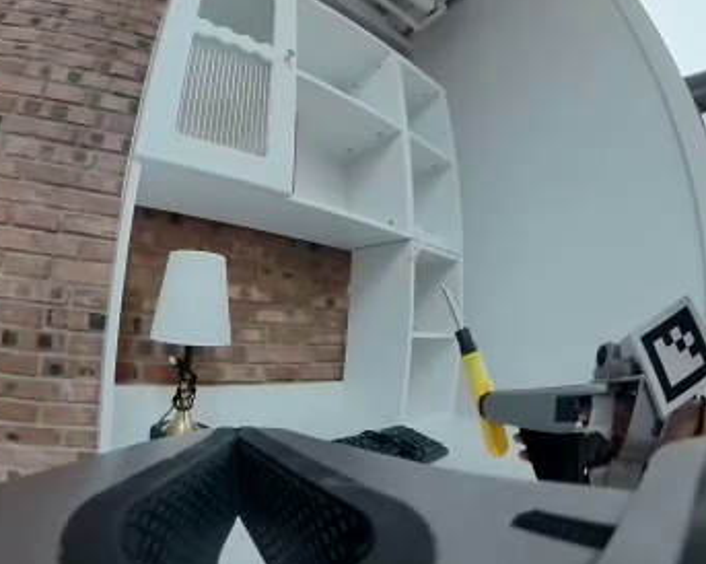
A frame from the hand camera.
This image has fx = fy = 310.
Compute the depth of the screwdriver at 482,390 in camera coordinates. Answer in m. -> 0.279 meters
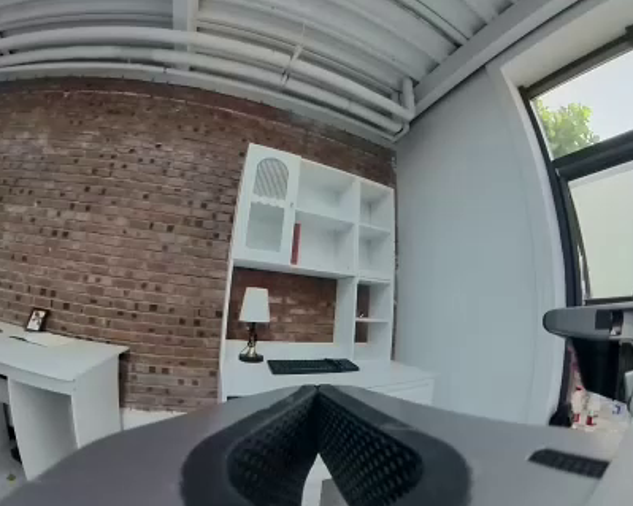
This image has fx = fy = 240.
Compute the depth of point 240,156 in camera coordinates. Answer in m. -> 1.538 meters
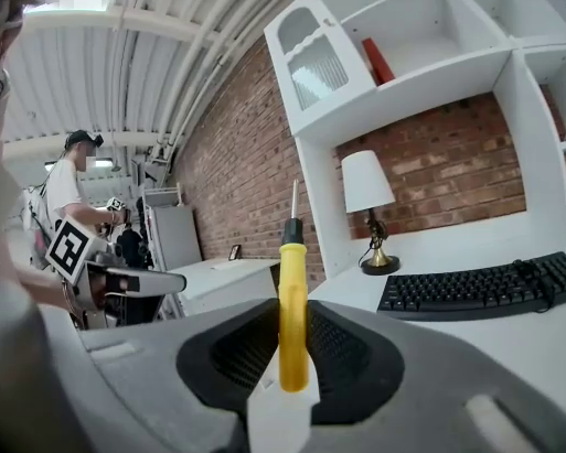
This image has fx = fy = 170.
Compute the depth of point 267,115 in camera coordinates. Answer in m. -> 1.007 meters
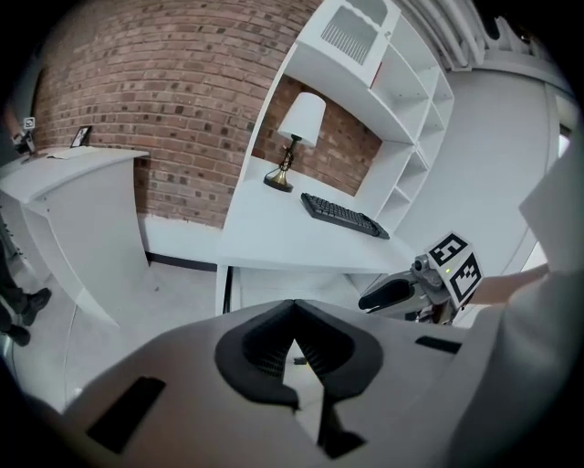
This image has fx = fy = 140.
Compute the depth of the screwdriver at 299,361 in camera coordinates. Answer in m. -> 0.225 meters
